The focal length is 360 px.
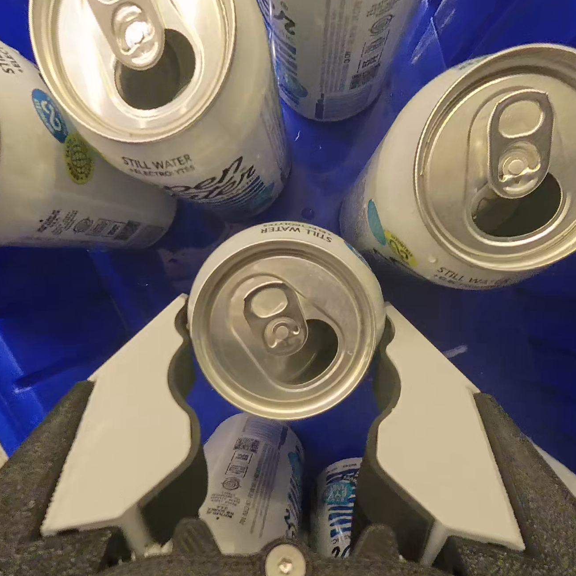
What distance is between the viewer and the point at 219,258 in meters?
0.10

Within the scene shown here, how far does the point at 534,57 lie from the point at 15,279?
0.685ft

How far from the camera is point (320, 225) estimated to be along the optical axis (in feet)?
0.73

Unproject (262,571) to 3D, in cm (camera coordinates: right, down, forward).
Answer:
(-0.4, 4.1, 4.6)

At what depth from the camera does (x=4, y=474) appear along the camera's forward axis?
0.206ft

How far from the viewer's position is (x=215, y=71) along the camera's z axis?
10.3 cm

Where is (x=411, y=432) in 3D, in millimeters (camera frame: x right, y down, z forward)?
(27, 32, 75)

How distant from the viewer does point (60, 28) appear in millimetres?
104

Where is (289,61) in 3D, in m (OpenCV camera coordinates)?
(0.000, -0.092, 0.164)

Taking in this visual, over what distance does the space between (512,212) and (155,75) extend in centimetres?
10.4

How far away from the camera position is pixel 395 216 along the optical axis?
109 mm

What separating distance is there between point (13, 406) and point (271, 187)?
15.4 centimetres

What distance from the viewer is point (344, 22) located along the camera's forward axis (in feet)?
0.42

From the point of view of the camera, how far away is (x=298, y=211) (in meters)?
0.22

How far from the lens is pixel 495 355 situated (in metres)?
0.22
